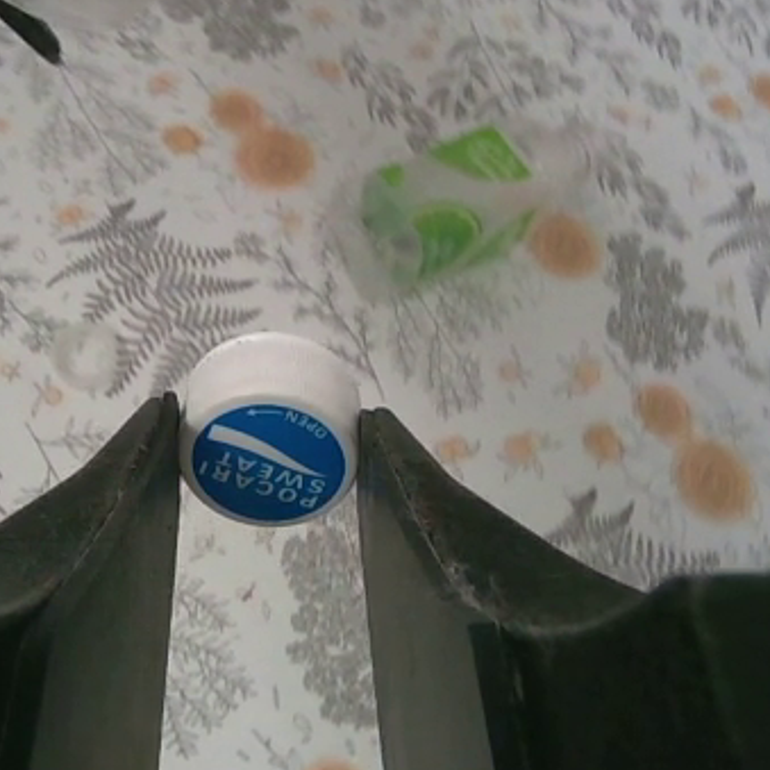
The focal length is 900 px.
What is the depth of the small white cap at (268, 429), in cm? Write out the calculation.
Actual span ≈ 3.2 cm
Endpoints: (264, 525), (273, 332)
Apparent span = √((273 - 264)² + (525 - 332)²) = 193 px
Depth = focal length × actual span / apparent span = 900 × 3.2 / 193 = 14.9 cm
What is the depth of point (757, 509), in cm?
43.8
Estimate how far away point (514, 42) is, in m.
0.580
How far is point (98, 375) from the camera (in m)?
0.453
